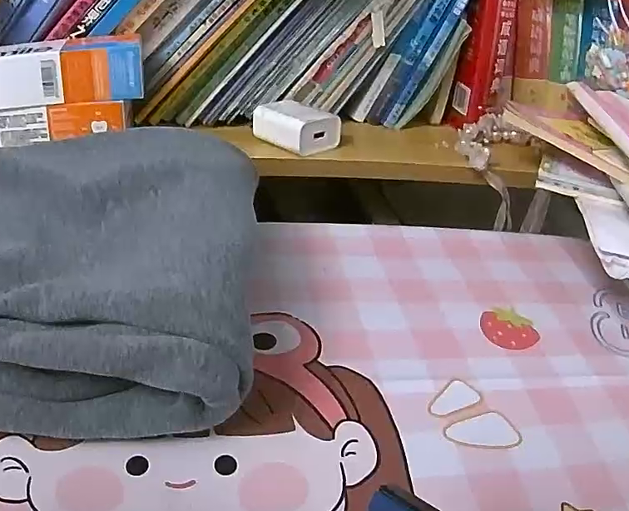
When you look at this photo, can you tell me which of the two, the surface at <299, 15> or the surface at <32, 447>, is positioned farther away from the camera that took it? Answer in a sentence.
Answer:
I'd go with the surface at <299, 15>.
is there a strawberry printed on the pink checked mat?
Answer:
Yes, there's a red strawberry printed on it.
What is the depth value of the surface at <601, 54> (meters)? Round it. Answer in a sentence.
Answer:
It's roughly 0.47m from the lens.
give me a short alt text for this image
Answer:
Folded grey fabric on a cartoon-print desk mat
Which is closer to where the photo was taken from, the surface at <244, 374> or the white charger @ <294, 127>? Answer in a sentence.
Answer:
The surface at <244, 374> is nearer.
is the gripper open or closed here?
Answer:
can't tell, jaws not clearly visible
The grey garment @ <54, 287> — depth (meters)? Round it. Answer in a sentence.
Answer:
The grey garment @ <54, 287> sits about 0.24m away.
